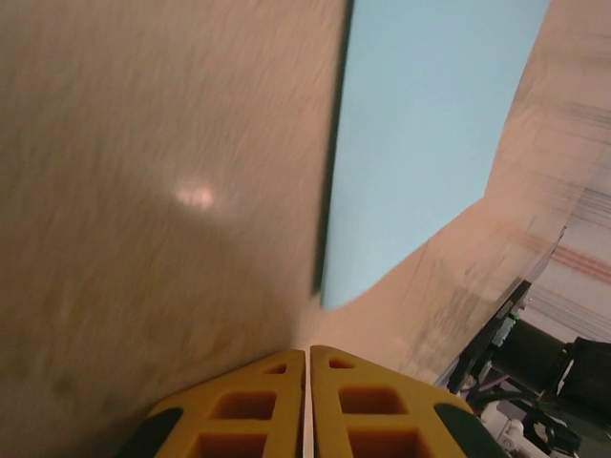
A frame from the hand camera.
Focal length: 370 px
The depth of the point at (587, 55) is 0.187 m.
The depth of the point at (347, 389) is 0.071 m.
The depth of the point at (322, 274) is 0.090 m.
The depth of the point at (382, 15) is 0.063 m.
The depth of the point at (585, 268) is 0.620 m.
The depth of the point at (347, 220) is 0.085 m.
